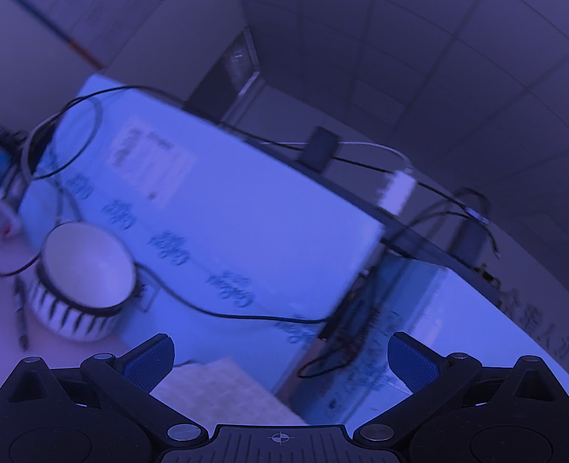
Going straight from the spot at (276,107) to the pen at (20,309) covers 4248 mm.
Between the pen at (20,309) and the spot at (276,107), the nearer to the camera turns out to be the pen at (20,309).
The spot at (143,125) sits 376 mm from the camera.
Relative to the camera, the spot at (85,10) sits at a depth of 1314 mm.
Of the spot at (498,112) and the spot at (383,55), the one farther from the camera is the spot at (383,55).
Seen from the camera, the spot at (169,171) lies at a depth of 364 mm.
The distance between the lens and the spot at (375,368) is 315 mm.
